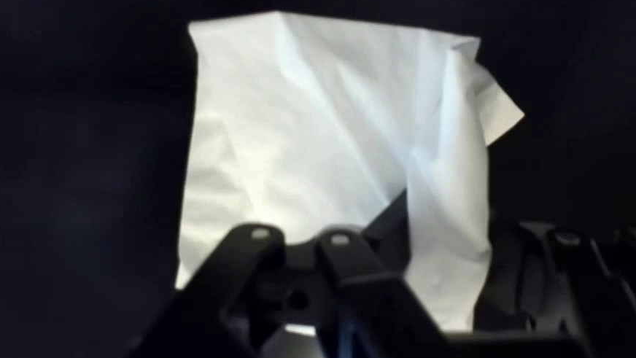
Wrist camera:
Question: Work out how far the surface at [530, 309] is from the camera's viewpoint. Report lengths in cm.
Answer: 13.1 cm

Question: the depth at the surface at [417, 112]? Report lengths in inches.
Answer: 6.5 in

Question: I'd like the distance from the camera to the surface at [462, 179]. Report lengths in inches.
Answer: 5.7 in

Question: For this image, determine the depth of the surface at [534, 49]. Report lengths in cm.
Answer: 23.2 cm

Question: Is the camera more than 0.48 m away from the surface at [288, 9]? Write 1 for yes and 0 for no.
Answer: 0

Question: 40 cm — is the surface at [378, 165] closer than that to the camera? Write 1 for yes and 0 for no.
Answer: 1

